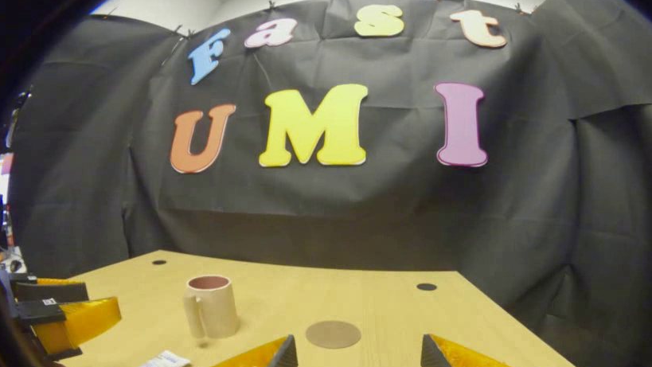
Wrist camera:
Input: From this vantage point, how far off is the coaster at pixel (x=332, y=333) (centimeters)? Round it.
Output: 35 centimeters
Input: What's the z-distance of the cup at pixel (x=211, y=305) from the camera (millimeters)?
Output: 317 millimeters
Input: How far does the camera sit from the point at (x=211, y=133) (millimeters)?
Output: 920 millimeters
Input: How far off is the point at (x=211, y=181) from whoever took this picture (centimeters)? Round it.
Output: 86 centimeters
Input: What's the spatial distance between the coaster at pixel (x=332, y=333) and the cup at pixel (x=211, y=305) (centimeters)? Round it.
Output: 21 centimeters
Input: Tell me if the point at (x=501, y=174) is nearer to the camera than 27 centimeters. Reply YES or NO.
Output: NO
